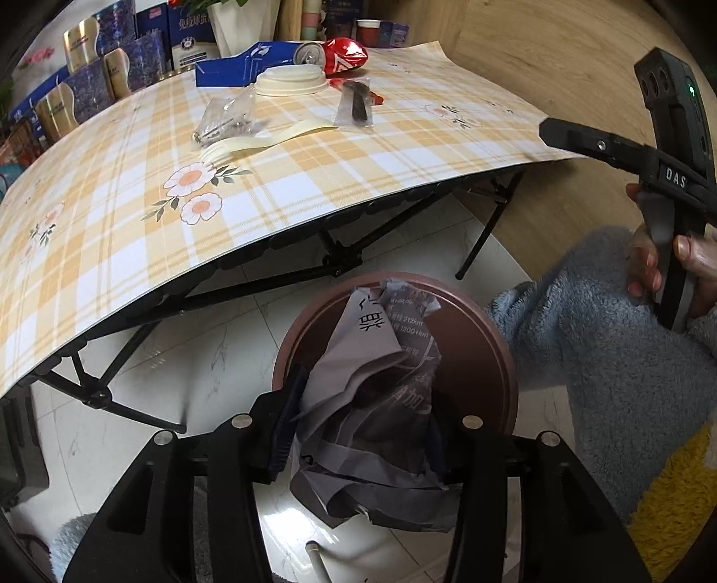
The estimated depth of the spot at (492, 253) from the camera is 83.1 centimetres.
The camera's distance to the spot at (329, 155) comes out to 17.0 centimetres.
Measured from the camera, the spot at (387, 380) is 9.9 centimetres away.
The 3D distance between the spot at (215, 329) and the spot at (436, 178) comes to 60.2 centimetres.
The range from the camera to the spot at (215, 329) is 59.9 centimetres.
Between the spot at (436, 178) and the spot at (255, 254), the lens is nearest to the spot at (255, 254).
